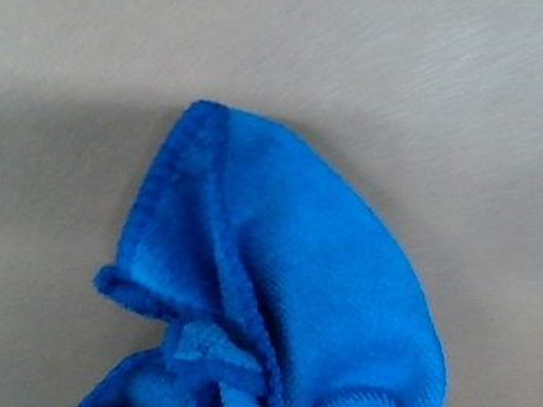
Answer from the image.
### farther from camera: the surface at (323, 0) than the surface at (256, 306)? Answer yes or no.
yes

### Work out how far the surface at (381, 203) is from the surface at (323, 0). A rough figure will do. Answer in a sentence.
The distance from the surface at (381, 203) to the surface at (323, 0) is 56 millimetres.

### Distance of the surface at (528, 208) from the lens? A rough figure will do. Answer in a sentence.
From the lens, the surface at (528, 208) is about 168 millimetres away.

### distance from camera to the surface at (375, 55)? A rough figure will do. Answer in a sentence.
From the lens, the surface at (375, 55) is about 163 millimetres away.

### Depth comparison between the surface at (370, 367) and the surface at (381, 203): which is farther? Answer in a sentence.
Between the surface at (370, 367) and the surface at (381, 203), the greater distance from the camera belongs to the surface at (381, 203).

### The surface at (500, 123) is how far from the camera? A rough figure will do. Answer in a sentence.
The depth at the surface at (500, 123) is 165 millimetres.

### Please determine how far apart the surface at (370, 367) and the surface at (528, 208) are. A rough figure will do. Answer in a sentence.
The Euclidean distance from the surface at (370, 367) to the surface at (528, 208) measures 72 millimetres.

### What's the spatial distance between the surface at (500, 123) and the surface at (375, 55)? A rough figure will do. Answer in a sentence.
Measured point to point, the surface at (500, 123) and the surface at (375, 55) are 39 millimetres apart.

